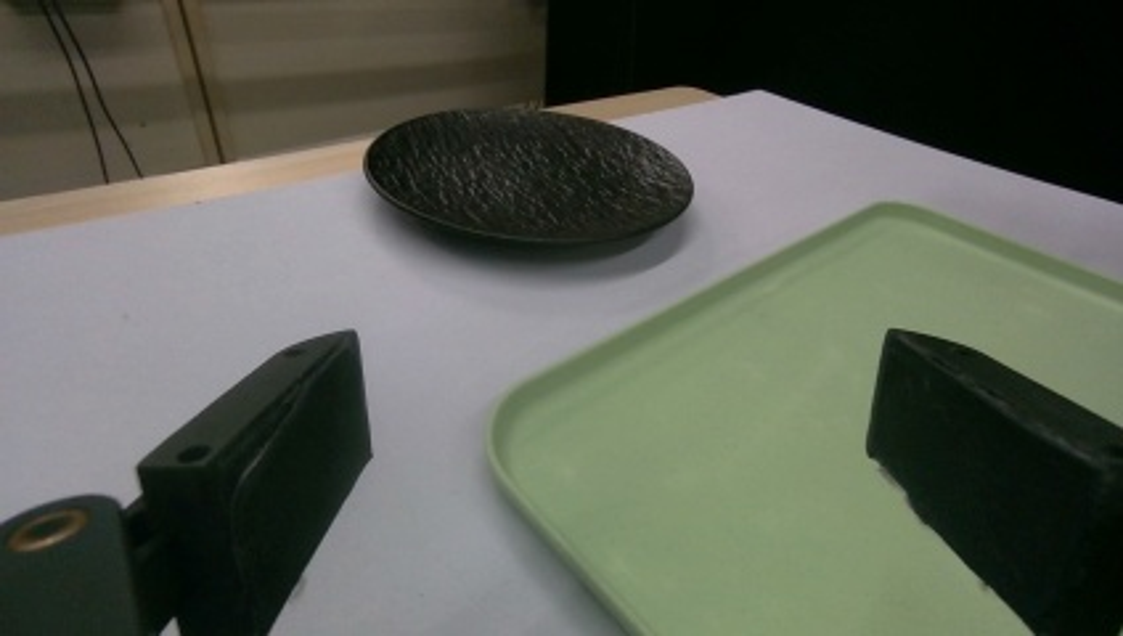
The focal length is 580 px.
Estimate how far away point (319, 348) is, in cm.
8.4
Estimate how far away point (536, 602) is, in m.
0.169
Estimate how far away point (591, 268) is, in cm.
32.1
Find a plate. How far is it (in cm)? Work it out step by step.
Position in the image: (528, 173)
Edge pixels: (364, 159), (693, 192)
Size in the image = sqrt((693 - 364)^2 + (192 - 159)^2) = 331 px
Physical size: about 20.6 cm
Distance = focal length * physical size / size in the image = 580 * 20.6 / 331 = 36.1 cm
